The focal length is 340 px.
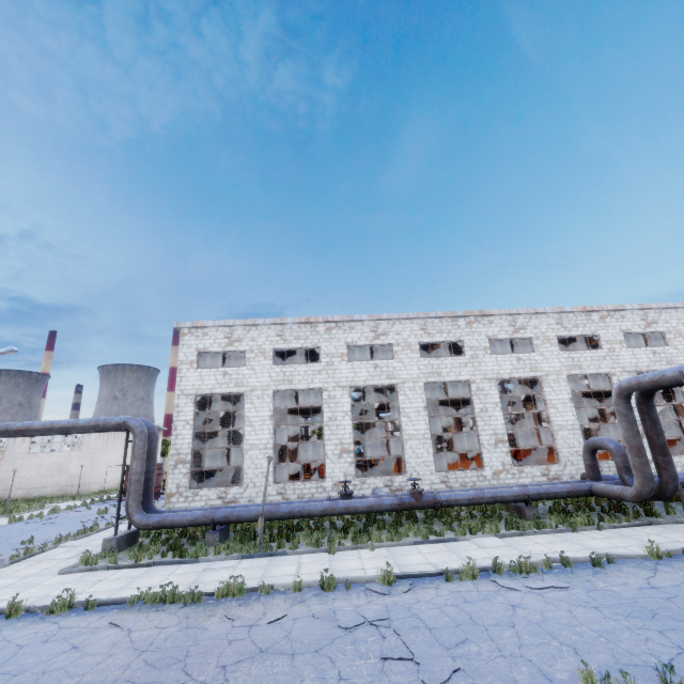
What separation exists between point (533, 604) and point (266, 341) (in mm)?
17150

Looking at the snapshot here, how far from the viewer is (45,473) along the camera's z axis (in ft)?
123

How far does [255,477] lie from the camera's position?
18656 millimetres

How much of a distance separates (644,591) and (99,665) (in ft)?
36.7

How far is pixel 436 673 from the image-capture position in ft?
17.3

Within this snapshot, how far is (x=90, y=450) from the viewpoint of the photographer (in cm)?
3825

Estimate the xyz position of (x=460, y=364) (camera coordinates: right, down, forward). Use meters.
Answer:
(7.28, 1.42, 21.09)

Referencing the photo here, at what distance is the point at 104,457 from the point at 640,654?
48.3 m

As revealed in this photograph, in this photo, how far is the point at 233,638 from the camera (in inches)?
265

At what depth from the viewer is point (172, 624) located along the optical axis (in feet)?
24.5

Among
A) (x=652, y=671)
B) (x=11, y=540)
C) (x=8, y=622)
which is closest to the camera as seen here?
(x=652, y=671)

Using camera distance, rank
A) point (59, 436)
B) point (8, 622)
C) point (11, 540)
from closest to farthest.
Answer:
point (8, 622)
point (11, 540)
point (59, 436)

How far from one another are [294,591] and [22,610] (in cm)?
678

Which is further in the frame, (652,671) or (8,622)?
(8,622)

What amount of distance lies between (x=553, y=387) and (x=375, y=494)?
12.8m

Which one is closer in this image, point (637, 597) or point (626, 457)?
point (637, 597)

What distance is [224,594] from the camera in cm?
862

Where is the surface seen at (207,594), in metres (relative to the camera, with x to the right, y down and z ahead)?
(-3.47, 6.53, 8.84)

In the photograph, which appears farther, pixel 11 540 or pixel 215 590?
pixel 11 540

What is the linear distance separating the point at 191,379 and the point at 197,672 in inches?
631

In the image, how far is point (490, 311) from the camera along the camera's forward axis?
72.2ft

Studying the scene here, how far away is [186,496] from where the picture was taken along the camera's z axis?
18219mm

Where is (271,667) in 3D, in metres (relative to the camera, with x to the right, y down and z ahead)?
(-1.18, 5.48, 5.76)
